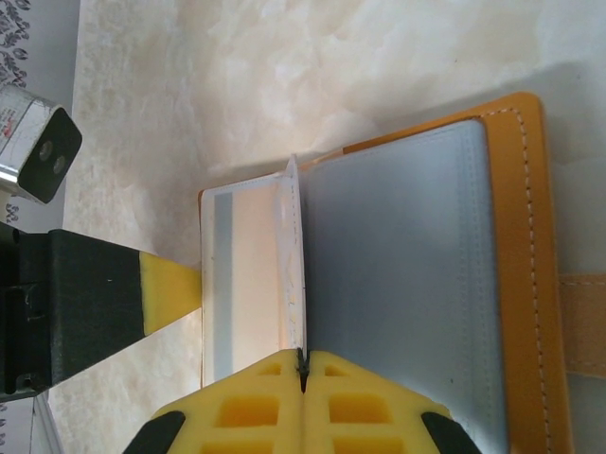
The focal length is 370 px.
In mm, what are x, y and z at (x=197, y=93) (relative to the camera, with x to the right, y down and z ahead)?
(-61, -80, 215)

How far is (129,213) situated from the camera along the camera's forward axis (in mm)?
290

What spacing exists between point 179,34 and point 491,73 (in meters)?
0.204

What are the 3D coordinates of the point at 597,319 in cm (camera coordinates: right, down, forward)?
(6.4, 1.9, 8.0)

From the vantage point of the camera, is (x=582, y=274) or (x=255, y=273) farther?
(x=255, y=273)

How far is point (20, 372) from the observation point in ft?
0.461

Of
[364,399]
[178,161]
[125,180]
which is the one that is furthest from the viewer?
[125,180]

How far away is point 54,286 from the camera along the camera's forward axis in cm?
14.3

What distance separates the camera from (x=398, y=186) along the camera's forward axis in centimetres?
10.5

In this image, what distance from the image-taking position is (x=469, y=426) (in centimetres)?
9.1

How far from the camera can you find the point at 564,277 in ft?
0.278

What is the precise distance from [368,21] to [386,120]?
37 mm

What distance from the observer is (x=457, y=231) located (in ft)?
0.306

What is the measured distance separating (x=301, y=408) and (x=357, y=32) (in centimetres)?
12.2

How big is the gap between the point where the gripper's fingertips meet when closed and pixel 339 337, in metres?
0.028

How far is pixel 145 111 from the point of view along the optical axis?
0.271m

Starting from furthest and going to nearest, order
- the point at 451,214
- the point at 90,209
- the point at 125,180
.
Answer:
the point at 90,209 > the point at 125,180 > the point at 451,214

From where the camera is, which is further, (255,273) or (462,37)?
(255,273)

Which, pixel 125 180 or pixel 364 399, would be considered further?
pixel 125 180

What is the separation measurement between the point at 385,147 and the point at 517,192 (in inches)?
1.52

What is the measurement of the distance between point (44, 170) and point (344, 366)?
17.1 centimetres

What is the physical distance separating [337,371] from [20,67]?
0.593 metres

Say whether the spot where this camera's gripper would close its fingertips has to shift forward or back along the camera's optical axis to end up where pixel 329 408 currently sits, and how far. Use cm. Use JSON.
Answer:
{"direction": "back", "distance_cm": 2.6}

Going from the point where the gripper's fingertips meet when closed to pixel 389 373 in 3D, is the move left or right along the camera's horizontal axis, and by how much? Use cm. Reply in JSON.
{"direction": "right", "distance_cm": 2.4}

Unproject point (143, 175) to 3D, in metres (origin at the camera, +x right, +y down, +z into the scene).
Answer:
(-0.117, -0.041, 0.271)

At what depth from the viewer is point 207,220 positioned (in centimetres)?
17.4

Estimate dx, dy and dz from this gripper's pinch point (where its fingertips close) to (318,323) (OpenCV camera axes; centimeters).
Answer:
(0.5, -0.4, 3.3)
